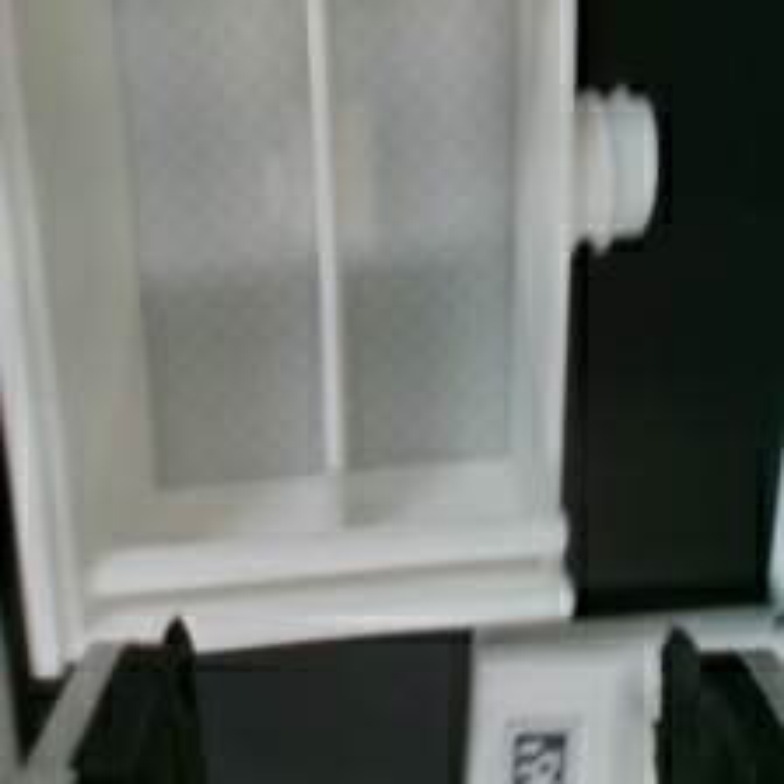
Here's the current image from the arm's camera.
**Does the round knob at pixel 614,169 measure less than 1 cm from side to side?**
No.

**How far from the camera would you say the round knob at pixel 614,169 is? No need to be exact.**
15 cm.

